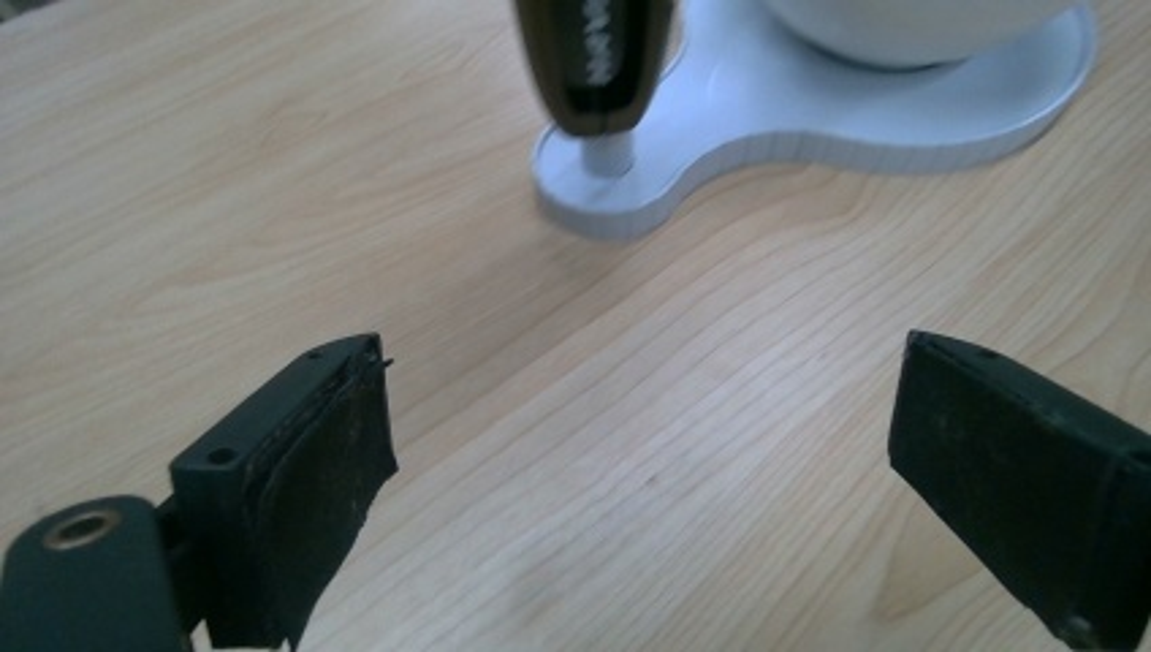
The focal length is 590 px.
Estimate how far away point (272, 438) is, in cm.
6.6
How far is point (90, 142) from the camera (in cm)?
27.3
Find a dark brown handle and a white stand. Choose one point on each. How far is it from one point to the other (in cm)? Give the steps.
Dark brown handle: at (593, 63), depth ≈ 16.5 cm
White stand: at (840, 123), depth ≈ 22.7 cm
Offset in the image plane ≈ 9.8 cm
Depth offset = 22.7 - 16.5 = 6.2 cm
Distance = sqrt(offset in the image plane^2 + depth offset^2) = sqrt(9.8^2 + 6.2^2) = 11.6 cm
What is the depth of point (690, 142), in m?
0.23
